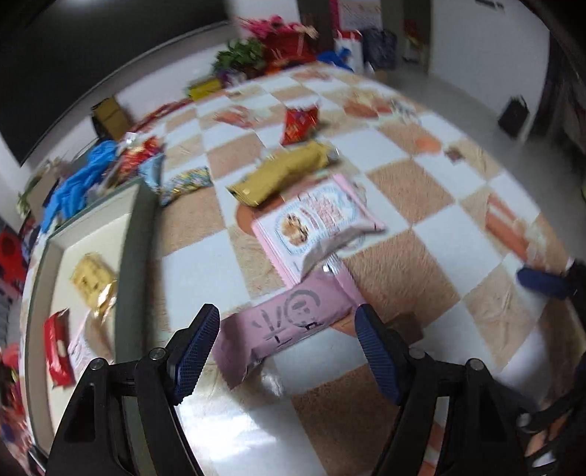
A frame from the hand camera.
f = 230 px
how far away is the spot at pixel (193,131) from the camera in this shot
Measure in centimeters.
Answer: The depth is 28.6 cm.
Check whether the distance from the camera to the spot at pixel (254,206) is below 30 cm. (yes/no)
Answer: Yes
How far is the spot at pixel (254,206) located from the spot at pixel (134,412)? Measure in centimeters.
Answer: I'd say 17.3 cm.
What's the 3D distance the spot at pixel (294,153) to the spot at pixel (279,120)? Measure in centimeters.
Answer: ~10.5 cm
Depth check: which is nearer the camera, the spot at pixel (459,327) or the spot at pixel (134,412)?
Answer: Pretty sure it's the spot at pixel (134,412).
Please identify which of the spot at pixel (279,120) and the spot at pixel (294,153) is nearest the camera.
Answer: The spot at pixel (294,153) is the nearer one.
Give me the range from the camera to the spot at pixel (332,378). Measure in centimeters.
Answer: I'd say 10.5 cm.
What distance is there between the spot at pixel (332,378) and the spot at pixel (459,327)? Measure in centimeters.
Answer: Somewhere around 8.6 cm.
